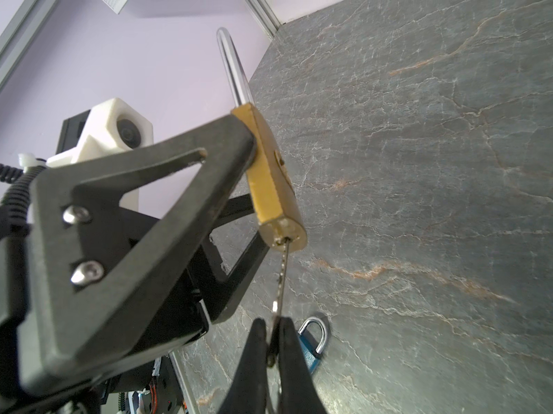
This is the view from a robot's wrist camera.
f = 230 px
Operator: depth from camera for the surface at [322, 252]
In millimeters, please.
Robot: 290 millimeters
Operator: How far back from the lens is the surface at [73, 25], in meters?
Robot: 0.433 meters
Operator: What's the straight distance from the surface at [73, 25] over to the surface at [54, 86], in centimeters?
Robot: 11.6 centimeters
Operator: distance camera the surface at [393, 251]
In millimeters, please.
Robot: 240 millimeters
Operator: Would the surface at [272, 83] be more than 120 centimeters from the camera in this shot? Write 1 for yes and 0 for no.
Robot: 0
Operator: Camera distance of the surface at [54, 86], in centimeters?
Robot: 44.1 centimeters
